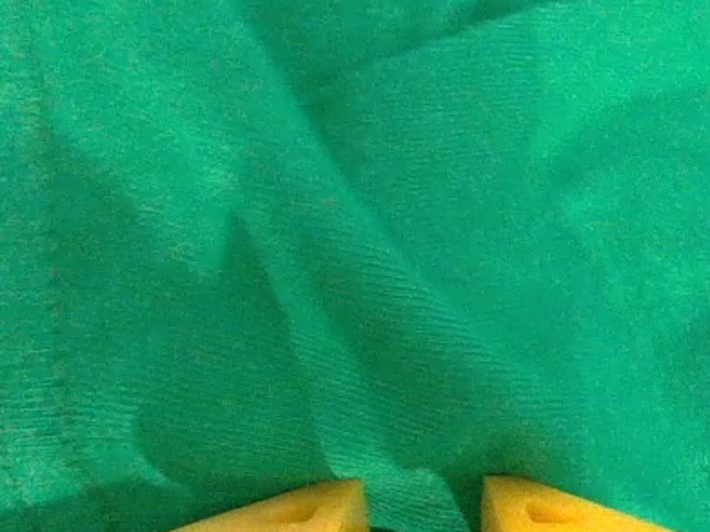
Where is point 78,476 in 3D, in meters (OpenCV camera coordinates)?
(-0.033, 0.025, 0.089)

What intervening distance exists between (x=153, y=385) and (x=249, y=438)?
0.01 meters

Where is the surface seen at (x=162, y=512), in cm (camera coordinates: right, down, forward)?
(-2.4, 3.1, 9.1)

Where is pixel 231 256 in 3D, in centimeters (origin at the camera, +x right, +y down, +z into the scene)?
(-1.6, -0.1, 9.4)

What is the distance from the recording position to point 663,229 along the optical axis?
10.9 cm

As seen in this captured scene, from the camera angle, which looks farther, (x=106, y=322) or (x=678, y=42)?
(x=678, y=42)

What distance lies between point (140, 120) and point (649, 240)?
2.99 inches

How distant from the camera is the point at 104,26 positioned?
0.09 m

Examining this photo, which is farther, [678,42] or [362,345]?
[678,42]

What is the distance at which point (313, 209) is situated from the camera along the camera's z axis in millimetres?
95

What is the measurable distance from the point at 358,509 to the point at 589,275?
4.8 cm

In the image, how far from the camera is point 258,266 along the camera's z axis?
3.72 inches

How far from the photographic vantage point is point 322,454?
9.2 cm

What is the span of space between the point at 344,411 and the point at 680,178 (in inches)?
2.61

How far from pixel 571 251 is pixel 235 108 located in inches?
2.06

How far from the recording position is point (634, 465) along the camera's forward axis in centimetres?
10.3

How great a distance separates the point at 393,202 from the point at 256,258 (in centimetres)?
2.1

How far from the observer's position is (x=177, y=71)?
94 mm

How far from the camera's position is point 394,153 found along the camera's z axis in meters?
0.10

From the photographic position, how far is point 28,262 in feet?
0.29
